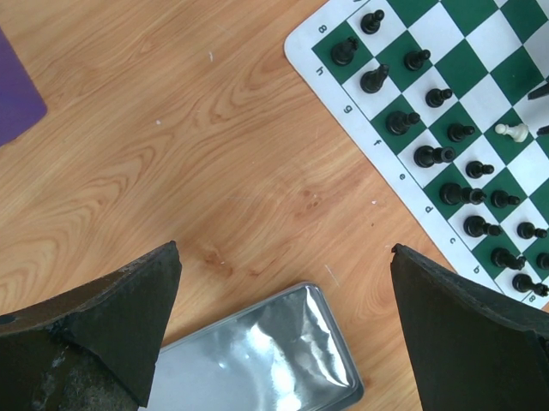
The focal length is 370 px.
Q1. Work out whether the point at (456, 374) or the point at (61, 25) is the more distant one.
A1. point at (61, 25)

Q2. Does the point at (340, 156) lie beyond 15 cm of the camera?
A2. yes

Q3. depth from camera for the point at (93, 155)
Report lengths in cm.
A3. 28.2

Q4. Compute the depth of the point at (373, 368) in camera coordinates. Report lengths in cm.
A4. 32.3

Q5. depth from camera for the point at (245, 352)
Report lengths in cm.
A5. 30.5

